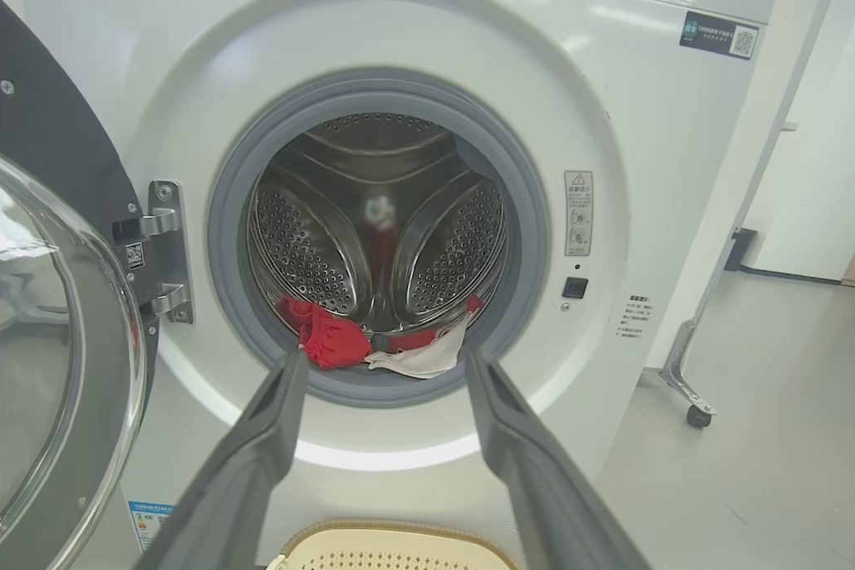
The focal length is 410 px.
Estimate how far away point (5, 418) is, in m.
0.23
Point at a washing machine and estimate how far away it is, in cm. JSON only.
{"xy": [145, 166], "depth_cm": 34.0}
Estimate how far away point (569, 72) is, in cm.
30.6
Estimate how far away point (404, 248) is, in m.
0.69
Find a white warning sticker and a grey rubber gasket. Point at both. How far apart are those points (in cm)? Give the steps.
White warning sticker: at (578, 178), depth ~ 35.0 cm
Grey rubber gasket: at (401, 91), depth ~ 32.4 cm
Offset in the image plane ~ 16.7 cm
Depth offset = 35.0 - 32.4 = 2.6 cm
Distance = sqrt(offset in the image plane**2 + depth offset**2) = sqrt(16.7**2 + 2.6**2) = 16.9 cm
